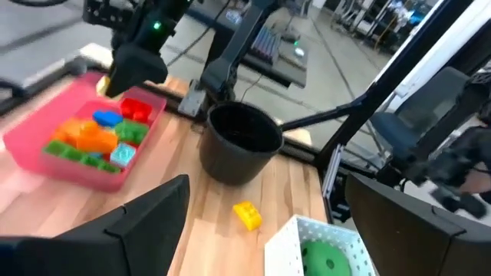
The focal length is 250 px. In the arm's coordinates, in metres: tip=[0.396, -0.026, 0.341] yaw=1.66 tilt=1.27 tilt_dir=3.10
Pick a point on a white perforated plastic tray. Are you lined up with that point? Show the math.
White perforated plastic tray: pixel (285, 264)
Where the gripper would land if lowered straight down: below the picture
Gap right in the picture: about 0.166 m
Gap up in the picture: about 0.108 m
Picture right, in the arm's axes = (cos(yaw), sin(yaw)) = (cos(1.66), sin(1.66)) = (-0.089, 0.996)
Picture up, in the arm's axes = (-sin(yaw), cos(yaw)) = (-0.996, -0.089)
Move = gap right * picture right + gap up * picture up = 0.166 * (-0.089, 0.996) + 0.108 * (-0.996, -0.089) = (-0.122, 0.156) m
New position = tip + move = (0.396, -0.026) + (-0.122, 0.156) = (0.274, 0.130) m
Length of the move = sqrt((-0.122)^2 + 0.156^2) = 0.198 m
Lined up (within 0.02 m)? 0.198 >= 0.02, so no
